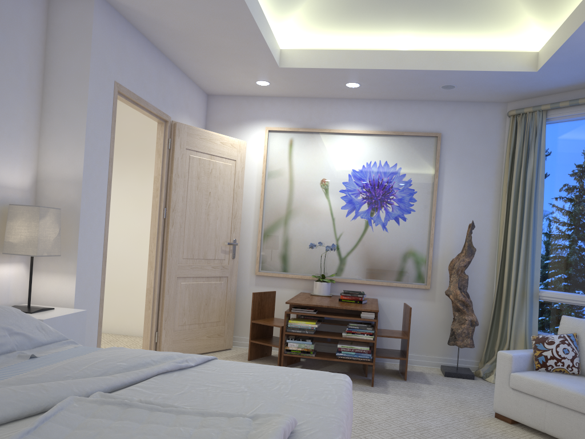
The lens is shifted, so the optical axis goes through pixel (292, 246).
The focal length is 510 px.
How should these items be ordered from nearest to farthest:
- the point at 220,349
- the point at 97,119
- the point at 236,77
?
the point at 97,119, the point at 236,77, the point at 220,349

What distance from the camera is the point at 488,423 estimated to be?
3284 millimetres

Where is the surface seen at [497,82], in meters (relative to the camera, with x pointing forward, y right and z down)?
(4.13, 1.67, -1.34)

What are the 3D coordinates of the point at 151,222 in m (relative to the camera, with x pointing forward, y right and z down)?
(4.20, -1.17, -0.20)

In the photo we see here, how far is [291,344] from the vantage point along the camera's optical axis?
13.3ft

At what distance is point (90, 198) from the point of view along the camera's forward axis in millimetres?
3135

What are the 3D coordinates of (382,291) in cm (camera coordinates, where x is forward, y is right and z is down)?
(483, 86, 43)

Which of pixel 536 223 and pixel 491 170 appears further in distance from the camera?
pixel 491 170

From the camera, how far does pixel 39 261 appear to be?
308cm

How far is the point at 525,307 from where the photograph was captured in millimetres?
4394

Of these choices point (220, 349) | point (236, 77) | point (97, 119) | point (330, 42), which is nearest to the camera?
point (97, 119)

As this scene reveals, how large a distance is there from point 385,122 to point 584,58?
5.74ft

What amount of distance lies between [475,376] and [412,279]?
1.02 meters

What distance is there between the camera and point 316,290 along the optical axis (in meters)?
4.73

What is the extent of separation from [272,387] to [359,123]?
3469 mm

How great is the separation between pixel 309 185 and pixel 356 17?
1.58 metres

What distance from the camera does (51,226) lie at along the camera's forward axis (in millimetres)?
2822

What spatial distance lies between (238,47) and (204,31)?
333mm

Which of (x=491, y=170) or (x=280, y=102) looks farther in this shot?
(x=280, y=102)

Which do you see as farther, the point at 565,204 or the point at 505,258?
the point at 505,258

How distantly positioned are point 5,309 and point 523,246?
154 inches

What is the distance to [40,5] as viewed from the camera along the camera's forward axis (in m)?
3.00

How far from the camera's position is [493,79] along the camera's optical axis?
4.07 meters
